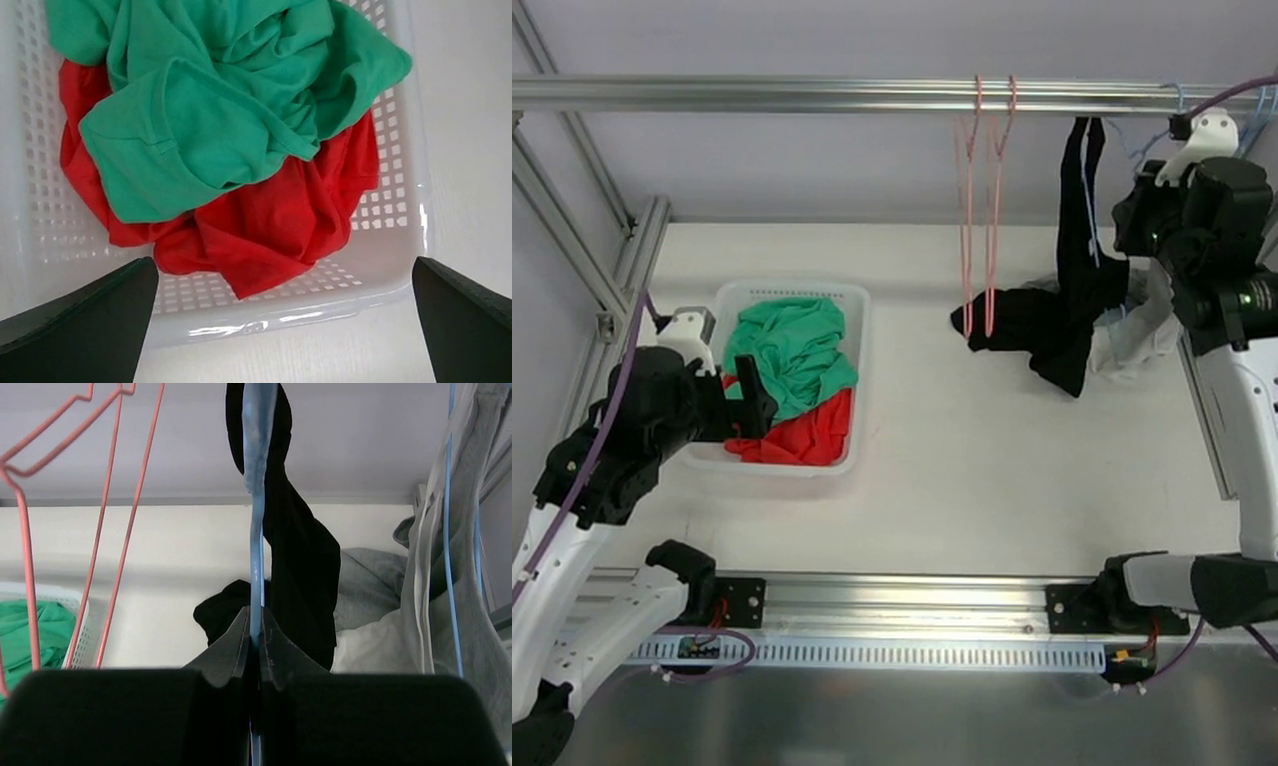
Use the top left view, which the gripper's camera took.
Please tell me whether the spot at pixel [168, 308] or the spot at pixel [381, 14] is farther from the camera. Answer in a sentence.
I'd go with the spot at pixel [381, 14].

What is the depth value of the spot at pixel [487, 28]? Tell me briefly.
Looks like 44.5 centimetres.

Between the white basket located at [412, 140] and the spot at pixel [54, 322], which is nearer the lens? Answer in a sentence.
The spot at pixel [54, 322] is the nearer one.

How far back from the lens is the spot at pixel [443, 375]? Answer in a sentence.
Its depth is about 11.5 centimetres.

